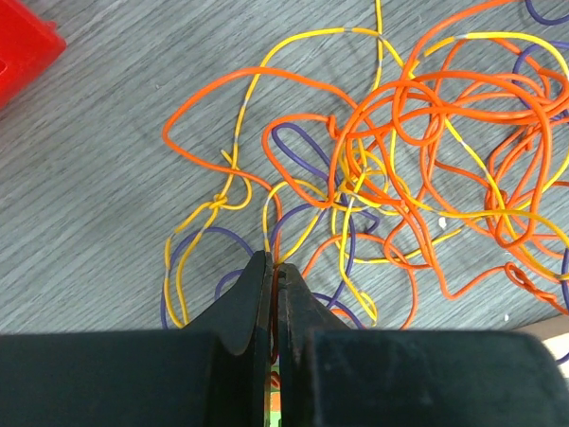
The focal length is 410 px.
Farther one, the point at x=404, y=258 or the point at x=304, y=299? point at x=404, y=258
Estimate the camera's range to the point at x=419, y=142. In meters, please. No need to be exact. 0.15
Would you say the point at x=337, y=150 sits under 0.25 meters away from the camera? yes
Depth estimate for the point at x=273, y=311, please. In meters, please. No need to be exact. 0.10
